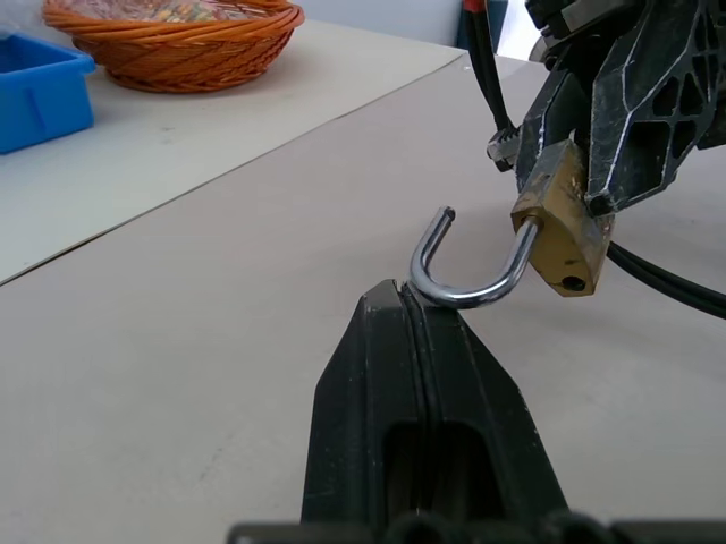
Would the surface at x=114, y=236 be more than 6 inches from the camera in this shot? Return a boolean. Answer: true
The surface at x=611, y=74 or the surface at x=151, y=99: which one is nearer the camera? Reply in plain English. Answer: The surface at x=611, y=74, I think.
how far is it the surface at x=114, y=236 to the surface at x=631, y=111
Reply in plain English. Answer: Around 10.8 inches, point to point.
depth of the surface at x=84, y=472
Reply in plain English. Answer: Roughly 6.2 inches from the viewpoint.
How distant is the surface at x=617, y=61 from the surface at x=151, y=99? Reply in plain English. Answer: About 17.9 inches.
